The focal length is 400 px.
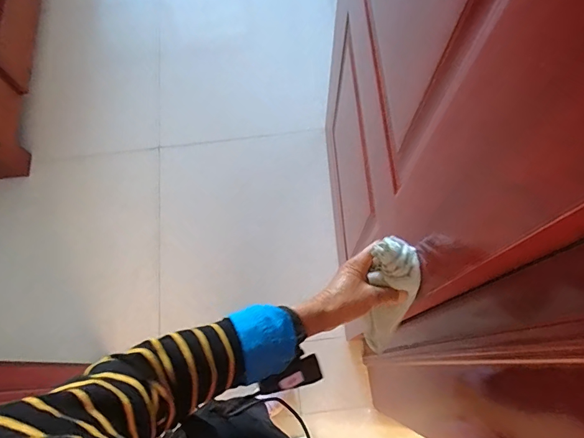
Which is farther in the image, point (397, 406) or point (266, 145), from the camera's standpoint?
point (266, 145)

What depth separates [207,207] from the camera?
1624 mm

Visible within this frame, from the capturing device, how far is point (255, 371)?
400 mm

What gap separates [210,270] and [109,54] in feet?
3.421

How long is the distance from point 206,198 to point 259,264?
1.125 feet

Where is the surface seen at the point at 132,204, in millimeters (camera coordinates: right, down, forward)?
(-633, -58, 1591)

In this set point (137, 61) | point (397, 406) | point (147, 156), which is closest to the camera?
point (397, 406)

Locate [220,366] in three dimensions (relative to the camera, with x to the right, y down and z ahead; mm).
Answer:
(-68, 140, 382)

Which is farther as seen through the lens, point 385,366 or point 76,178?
point 76,178

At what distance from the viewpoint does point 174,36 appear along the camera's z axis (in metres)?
2.017

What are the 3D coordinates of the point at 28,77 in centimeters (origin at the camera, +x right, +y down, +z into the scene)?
(-116.0, -62.3, 176.9)

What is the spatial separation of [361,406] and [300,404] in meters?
0.190

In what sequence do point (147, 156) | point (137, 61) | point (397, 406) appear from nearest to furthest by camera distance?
point (397, 406) < point (147, 156) < point (137, 61)

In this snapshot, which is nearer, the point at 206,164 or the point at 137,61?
the point at 206,164

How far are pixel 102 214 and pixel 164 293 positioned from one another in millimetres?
429

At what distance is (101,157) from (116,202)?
0.185m

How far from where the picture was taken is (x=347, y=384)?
3.997 ft

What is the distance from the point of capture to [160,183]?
1.560 metres

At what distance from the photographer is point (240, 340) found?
39.1cm

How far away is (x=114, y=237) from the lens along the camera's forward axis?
5.351 feet

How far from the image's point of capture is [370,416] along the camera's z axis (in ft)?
3.999

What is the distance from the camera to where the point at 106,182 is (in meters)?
1.614

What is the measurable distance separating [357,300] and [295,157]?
3.928 feet
